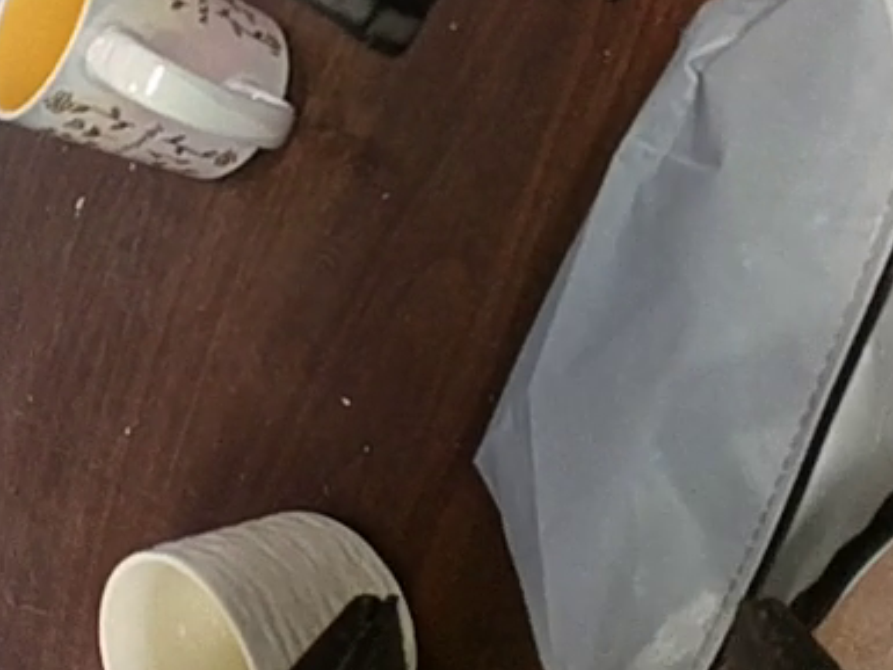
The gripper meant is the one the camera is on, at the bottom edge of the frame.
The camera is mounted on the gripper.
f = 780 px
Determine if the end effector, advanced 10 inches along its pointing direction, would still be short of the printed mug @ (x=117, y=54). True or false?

false

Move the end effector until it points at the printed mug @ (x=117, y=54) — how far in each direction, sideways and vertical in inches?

The planar move that aligns the end effector with the printed mug @ (x=117, y=54) is 6.3 inches to the left and 1.8 inches up.

